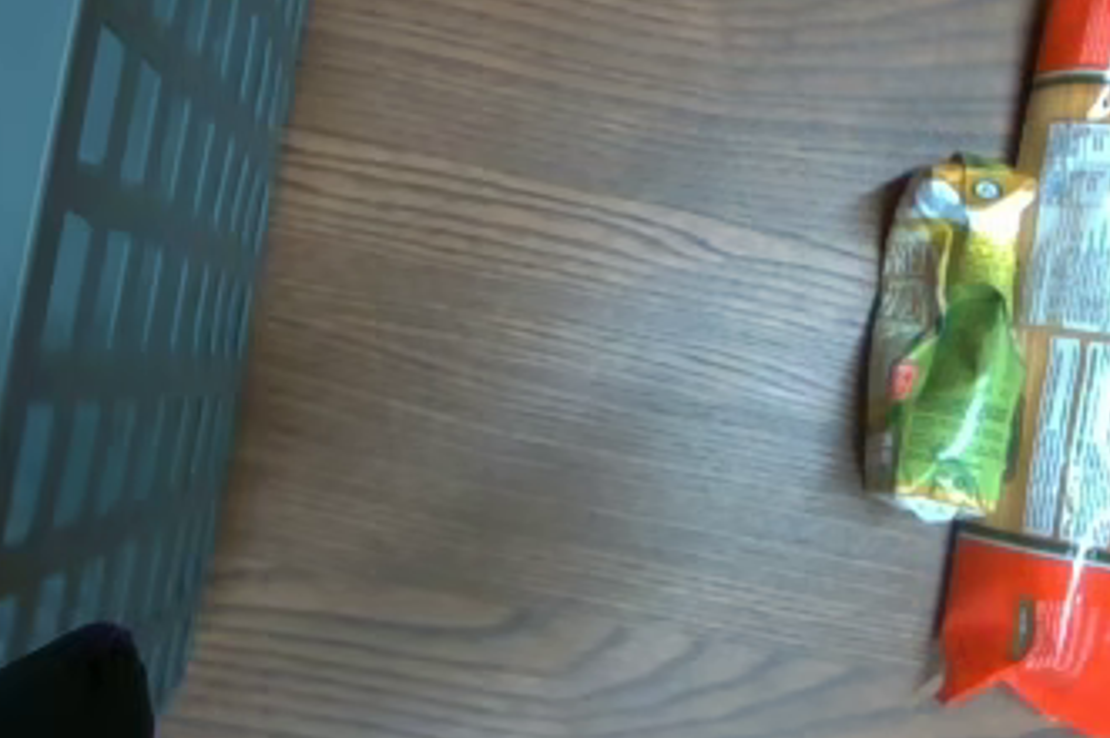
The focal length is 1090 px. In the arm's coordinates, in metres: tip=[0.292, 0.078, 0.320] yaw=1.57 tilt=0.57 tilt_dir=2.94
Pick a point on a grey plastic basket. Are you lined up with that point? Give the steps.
Grey plastic basket: at (45, 192)
Going straight down, the gripper lands at: (592, 472)
Offset right in the image: about -0.099 m
Offset up in the image: about 0.060 m
Image right, in the arm's axes = (cos(yaw), sin(yaw)) = (cos(1.57), sin(1.57)) = (0.001, 1.000)
Image up, in the arm's axes = (-sin(yaw), cos(yaw)) = (-1.000, 0.001)
Move = offset right * image right + offset up * image up = -0.099 * (0.001, 1.000) + 0.060 * (-1.000, 0.001) = (-0.060, -0.099) m
New position = tip + move = (0.292, 0.078) + (-0.060, -0.099) = (0.232, -0.021) m
Length of the move = sqrt((-0.060)^2 + (-0.099)^2) = 0.116 m
Lined up (within 0.02 m)? 0.116 >= 0.02, so no
